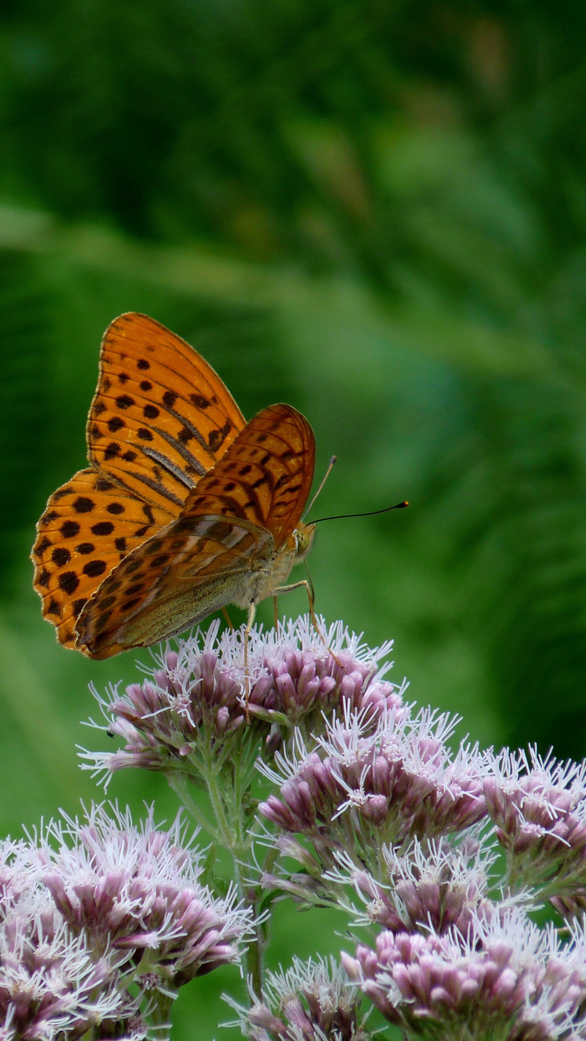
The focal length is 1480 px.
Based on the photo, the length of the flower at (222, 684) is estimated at 4.5 cm.
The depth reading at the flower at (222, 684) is 20.6 cm.
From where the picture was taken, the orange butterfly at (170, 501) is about 22.1 cm away.
